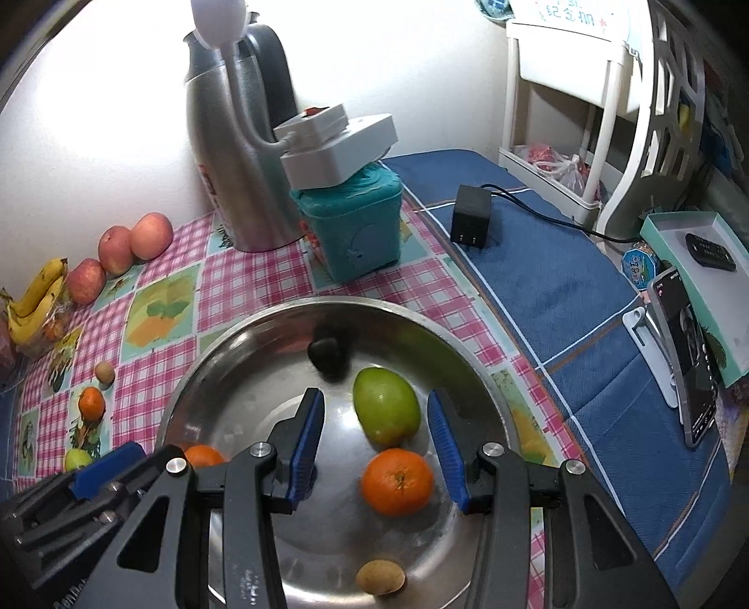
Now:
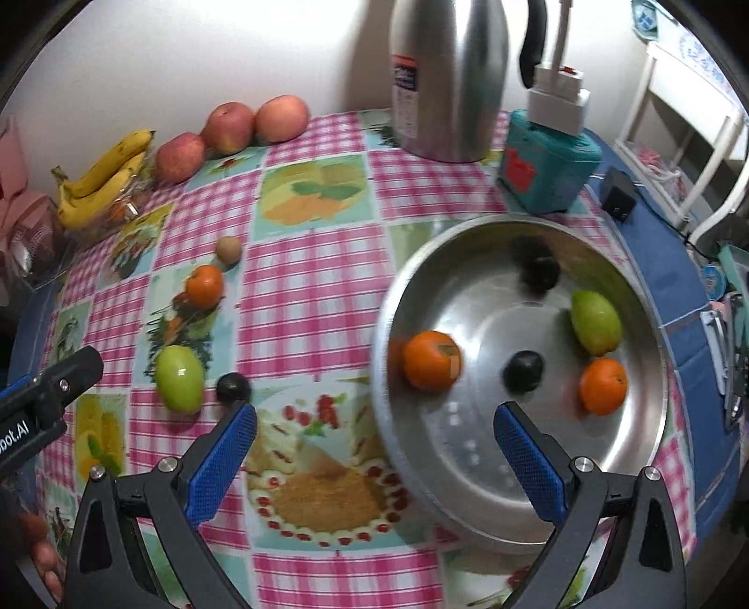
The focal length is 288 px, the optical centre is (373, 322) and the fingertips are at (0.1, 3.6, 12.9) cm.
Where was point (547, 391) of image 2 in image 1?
[322, 498]
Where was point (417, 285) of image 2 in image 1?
[190, 399]
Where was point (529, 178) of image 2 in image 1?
[319, 248]
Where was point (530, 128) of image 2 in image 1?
[299, 195]
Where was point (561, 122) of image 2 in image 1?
[315, 177]
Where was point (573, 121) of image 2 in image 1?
[326, 170]
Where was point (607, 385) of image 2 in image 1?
[383, 486]
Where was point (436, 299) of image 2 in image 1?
[227, 405]
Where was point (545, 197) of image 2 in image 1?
[343, 263]
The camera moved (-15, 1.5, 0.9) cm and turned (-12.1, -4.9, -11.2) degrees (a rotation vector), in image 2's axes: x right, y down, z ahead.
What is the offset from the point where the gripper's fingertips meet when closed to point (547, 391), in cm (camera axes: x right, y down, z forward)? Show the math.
Match in image 1: (322, 498)
Lens distortion: too large to triangulate
Depth by eye ≈ 17.1 cm
Right of the camera ≈ 12.2 cm
Down from the camera ≈ 4.9 cm
From the fingertips = (right, down, depth) − fingertips = (12.2, 4.9, 17.1) − (0.1, 3.6, 12.9) = (12.1, 1.3, 4.2) cm
Between the fingers? no
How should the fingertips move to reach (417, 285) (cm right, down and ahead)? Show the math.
Match in image 1: (190, 399)
Lens distortion: too large to triangulate
Depth by eye ≈ 17.9 cm
Right of the camera = (x − centre x) × depth / focal length = (417 − 373) × 17.9 / 288 = 2.7 cm
Down from the camera = (y − centre y) × depth / focal length = (285 − 322) × 17.9 / 288 = -2.3 cm
From the fingertips = (right, down, depth) − fingertips = (2.7, -2.3, 17.9) − (0.1, 3.6, 12.9) = (2.6, -5.9, 5.0) cm
Between the fingers? no
